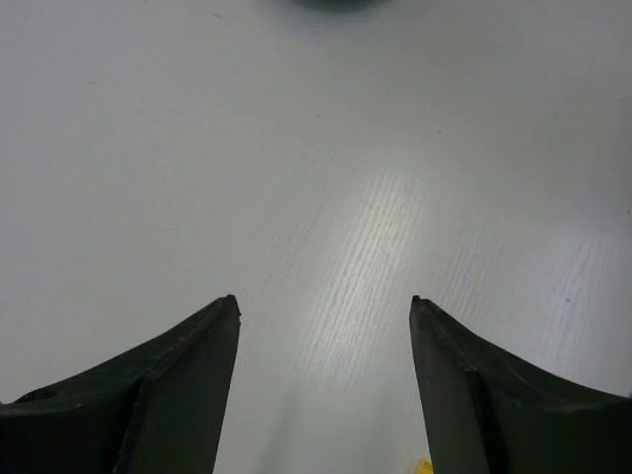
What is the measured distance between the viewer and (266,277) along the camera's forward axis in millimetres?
370

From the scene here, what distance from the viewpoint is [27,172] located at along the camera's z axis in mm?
413

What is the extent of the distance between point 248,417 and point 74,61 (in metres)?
0.364

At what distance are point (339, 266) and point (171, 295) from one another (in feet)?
0.440

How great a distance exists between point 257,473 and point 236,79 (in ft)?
1.089

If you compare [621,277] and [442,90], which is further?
[442,90]

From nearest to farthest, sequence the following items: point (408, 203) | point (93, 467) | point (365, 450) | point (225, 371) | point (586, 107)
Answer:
point (93, 467)
point (225, 371)
point (365, 450)
point (408, 203)
point (586, 107)

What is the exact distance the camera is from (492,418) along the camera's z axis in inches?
2.75

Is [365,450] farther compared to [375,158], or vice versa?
[375,158]

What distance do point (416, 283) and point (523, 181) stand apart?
0.432 ft

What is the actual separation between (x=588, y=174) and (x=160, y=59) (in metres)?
0.401

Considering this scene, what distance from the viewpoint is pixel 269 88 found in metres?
0.431

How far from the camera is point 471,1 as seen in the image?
1.499 feet

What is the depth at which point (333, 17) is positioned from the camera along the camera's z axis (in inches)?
17.96

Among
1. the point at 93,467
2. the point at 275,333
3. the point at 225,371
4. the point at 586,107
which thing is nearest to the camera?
the point at 93,467

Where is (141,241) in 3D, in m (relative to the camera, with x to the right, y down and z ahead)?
(-0.141, 0.004, 0.386)

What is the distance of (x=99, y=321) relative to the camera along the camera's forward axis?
1.196 ft

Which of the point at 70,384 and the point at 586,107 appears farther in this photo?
the point at 586,107

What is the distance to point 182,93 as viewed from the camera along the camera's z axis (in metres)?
0.434

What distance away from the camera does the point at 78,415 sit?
6.3cm

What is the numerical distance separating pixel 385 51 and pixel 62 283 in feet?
1.138

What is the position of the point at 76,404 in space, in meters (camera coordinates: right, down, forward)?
(-0.035, 0.024, 0.069)

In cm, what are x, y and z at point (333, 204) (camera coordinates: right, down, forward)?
(1.5, -2.7, 38.9)
